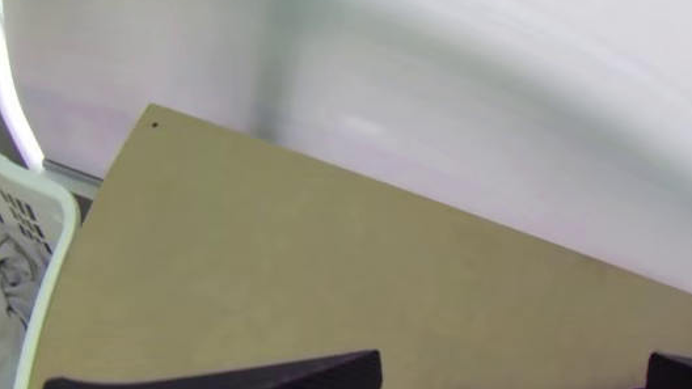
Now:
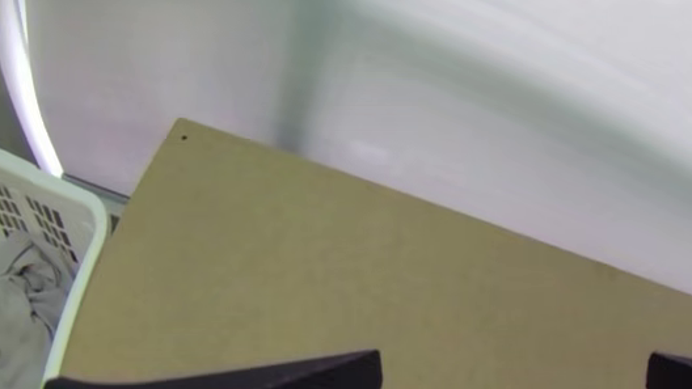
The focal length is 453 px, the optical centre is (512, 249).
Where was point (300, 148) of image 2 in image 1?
[277, 135]
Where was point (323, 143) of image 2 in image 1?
[300, 130]
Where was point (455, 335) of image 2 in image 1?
[433, 334]
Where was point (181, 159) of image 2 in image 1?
[153, 148]
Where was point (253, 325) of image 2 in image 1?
[224, 323]
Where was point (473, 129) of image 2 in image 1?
[457, 115]
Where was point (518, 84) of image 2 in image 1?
[505, 70]
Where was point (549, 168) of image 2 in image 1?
[537, 157]
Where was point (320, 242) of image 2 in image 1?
[294, 235]
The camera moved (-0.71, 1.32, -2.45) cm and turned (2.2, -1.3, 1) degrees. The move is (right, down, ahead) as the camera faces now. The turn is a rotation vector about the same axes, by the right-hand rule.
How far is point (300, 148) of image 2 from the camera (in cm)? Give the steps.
Match in image 1: (277, 135)
Lens distortion: too large to triangulate
Depth ≈ 58.8 cm
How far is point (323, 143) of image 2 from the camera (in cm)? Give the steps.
Match in image 1: (300, 130)
Lens distortion: too large to triangulate
Depth ≈ 58.3 cm
